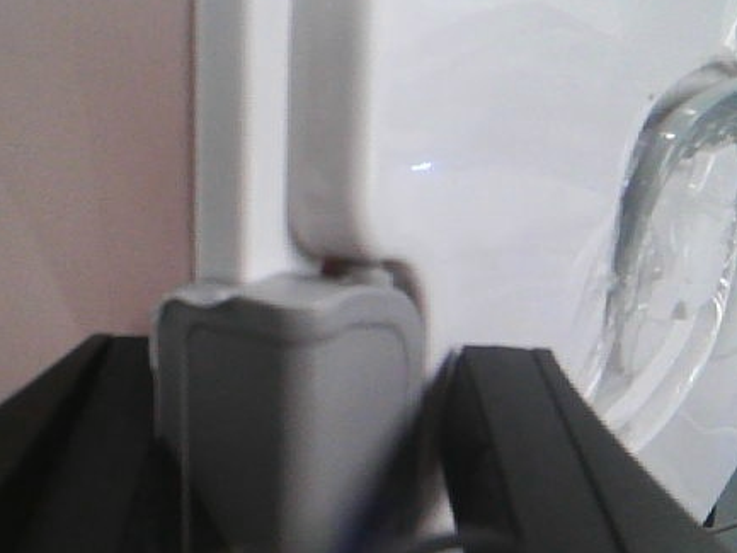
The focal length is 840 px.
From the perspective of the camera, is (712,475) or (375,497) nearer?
(375,497)

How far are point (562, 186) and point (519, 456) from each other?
0.064 metres

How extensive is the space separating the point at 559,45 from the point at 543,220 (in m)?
0.028

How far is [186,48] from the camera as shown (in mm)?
87

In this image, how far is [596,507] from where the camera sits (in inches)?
3.17

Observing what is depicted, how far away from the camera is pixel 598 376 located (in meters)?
0.185

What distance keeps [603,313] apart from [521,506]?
0.102 m

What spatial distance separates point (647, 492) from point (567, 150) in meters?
0.069

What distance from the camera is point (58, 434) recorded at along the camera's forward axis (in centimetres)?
8.6

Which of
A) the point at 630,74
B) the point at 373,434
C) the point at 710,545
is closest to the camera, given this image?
the point at 710,545

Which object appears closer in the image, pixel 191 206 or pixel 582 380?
pixel 191 206

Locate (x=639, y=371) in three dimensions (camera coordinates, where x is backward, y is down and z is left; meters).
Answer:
(-0.210, 0.023, -0.064)

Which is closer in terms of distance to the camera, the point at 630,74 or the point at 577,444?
the point at 577,444

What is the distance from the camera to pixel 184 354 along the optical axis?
0.089m

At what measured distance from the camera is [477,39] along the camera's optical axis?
10.5 centimetres

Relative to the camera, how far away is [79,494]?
8.1 cm

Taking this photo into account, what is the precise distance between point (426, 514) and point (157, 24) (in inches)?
2.80

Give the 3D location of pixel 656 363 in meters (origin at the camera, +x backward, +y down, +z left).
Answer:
(-0.219, 0.021, -0.072)

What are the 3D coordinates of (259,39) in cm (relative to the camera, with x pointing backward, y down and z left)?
(-8.6, -2.5, 1.1)

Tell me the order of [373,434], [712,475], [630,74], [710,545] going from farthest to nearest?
[712,475] → [630,74] → [373,434] → [710,545]

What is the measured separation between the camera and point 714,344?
0.857 feet

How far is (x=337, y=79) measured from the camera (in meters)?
0.089
